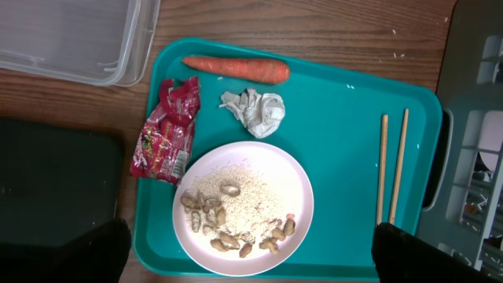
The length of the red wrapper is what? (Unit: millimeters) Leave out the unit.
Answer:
116
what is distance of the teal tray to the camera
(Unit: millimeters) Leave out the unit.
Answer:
361
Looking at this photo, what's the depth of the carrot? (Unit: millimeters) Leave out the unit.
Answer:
306
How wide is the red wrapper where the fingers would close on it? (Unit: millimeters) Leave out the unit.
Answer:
55
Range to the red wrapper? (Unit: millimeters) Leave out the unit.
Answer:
301
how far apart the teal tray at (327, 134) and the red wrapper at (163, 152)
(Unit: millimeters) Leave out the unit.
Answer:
221
